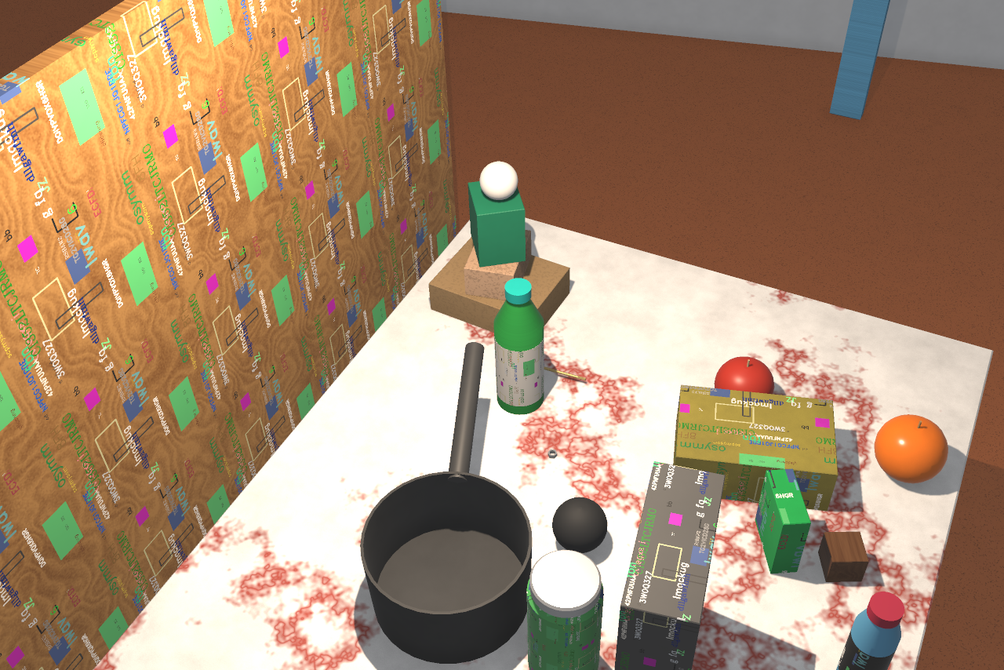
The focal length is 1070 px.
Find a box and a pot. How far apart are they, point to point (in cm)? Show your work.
Box: pixel (758, 441), depth: about 117.5 cm
Pot: pixel (449, 552), depth: about 115.3 cm
Offset across the image: about 35.8 cm
Depth offset = 117.5 - 115.3 = 2.2 cm
Total distance = sqrt(offset across the image^2 + depth offset^2) = sqrt(35.8^2 + 2.2^2) = 35.9 cm
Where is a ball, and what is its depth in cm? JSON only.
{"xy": [498, 180], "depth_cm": 128.8}
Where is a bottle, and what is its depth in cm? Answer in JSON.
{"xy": [874, 635], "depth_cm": 95.9}
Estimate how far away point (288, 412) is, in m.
1.375
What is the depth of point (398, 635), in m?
1.053
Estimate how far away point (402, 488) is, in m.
1.107
